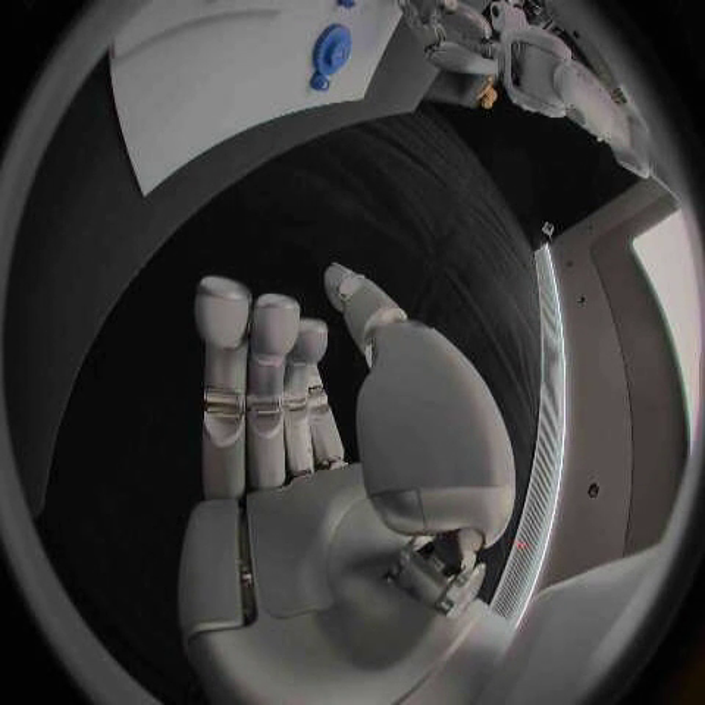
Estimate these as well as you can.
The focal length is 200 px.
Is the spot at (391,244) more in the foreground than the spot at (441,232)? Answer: yes
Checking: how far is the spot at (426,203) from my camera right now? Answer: approximately 104.9 cm
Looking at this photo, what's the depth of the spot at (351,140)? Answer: approximately 91.8 cm
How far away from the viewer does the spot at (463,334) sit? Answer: approximately 94.3 cm
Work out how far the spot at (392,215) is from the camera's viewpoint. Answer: approximately 90.9 cm
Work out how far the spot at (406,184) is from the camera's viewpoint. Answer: approximately 101.3 cm
